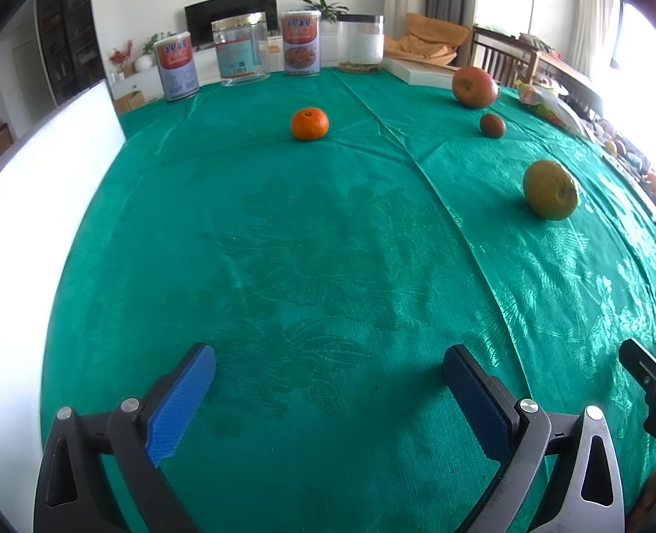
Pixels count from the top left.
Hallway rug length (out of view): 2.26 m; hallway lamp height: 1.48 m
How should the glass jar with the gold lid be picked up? Gently, with a steady grip around its sides.
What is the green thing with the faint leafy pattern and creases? It is a shiny tablecloth covering the table.
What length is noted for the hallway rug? The hallway rug is noted as 2.26 m long.
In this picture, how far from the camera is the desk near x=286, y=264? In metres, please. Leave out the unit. 0.142
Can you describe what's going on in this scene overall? A two-jawed gripper reaches over a table covered with a shiny green cloth. Several round fruit-like items are scattered across the cloth, with cans and jars lined up at the far edge. Behind them is a bright room with a dark screen, some plants and a wooden railing-like piece of furniture.
